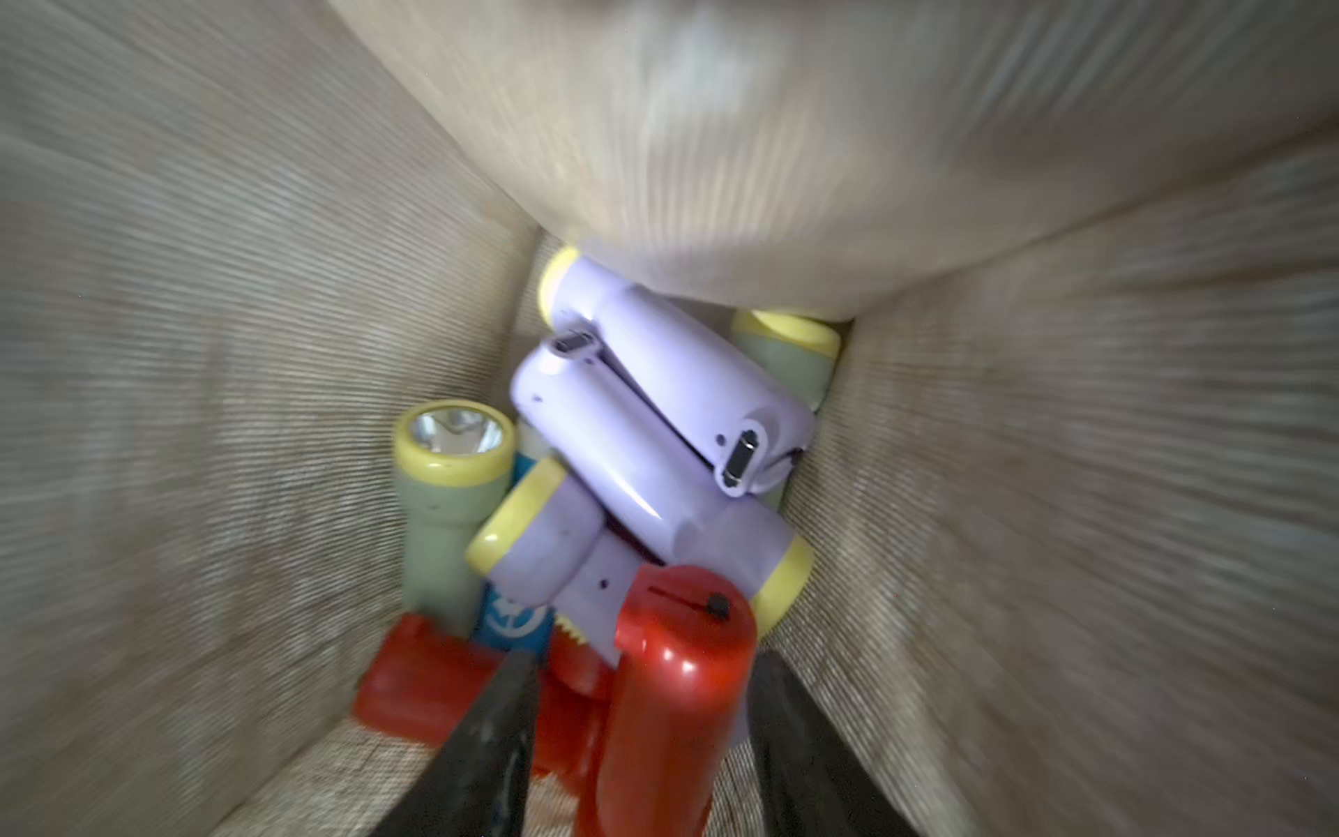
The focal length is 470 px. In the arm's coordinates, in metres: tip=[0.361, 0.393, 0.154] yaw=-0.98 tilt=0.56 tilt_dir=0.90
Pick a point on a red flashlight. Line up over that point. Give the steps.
Red flashlight: pixel (681, 695)
Where the gripper would land: (669, 639)
Error right in the image ≈ 0.004 m
Error up in the image ≈ -0.012 m
Image right, in the arm's axes = (cos(yaw), sin(yaw)) = (cos(-0.98), sin(-0.98)) = (0.557, -0.830)
Image up, in the arm's axes = (-sin(yaw), cos(yaw)) = (0.830, 0.557)
Move = error right * image right + error up * image up = 0.004 * (0.557, -0.830) + (-0.012) * (0.830, 0.557) = (-0.008, -0.010) m
New position = tip + move = (0.361, 0.393) + (-0.008, -0.010) = (0.353, 0.383) m
Distance to move = sqrt((-0.008)^2 + (-0.010)^2) = 0.013 m
Lined up before moving (within 0.02 m)? 0.013 < 0.02, so yes
